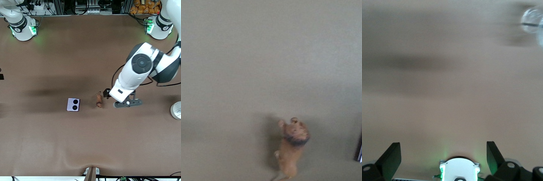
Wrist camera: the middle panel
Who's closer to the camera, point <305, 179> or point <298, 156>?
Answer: point <298, 156>
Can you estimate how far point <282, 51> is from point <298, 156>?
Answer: 6.1 inches
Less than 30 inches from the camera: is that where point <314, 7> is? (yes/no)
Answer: yes
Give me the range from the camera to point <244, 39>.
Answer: 13.8 inches
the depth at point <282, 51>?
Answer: 14.2 inches
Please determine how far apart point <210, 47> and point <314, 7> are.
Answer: 6.4 inches
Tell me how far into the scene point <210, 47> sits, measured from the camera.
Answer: 13.5 inches
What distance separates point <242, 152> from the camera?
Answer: 14.5 inches
